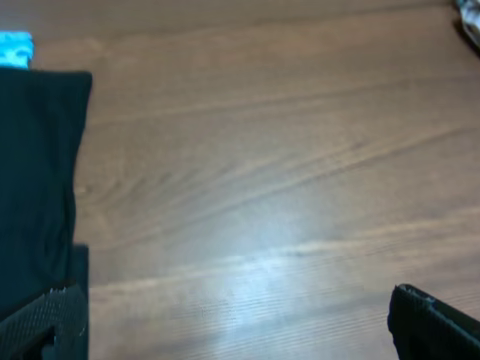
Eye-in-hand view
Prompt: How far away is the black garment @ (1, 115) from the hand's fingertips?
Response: The distance from the fingertips to the black garment @ (1, 115) is 44.6 cm.

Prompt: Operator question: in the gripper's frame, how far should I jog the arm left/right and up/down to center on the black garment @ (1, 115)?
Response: The alignment correction needed for the black garment @ (1, 115) in the gripper's frame is 29.8 cm to the left and 3.2 cm down.

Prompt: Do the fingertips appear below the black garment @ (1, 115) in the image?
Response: Yes.

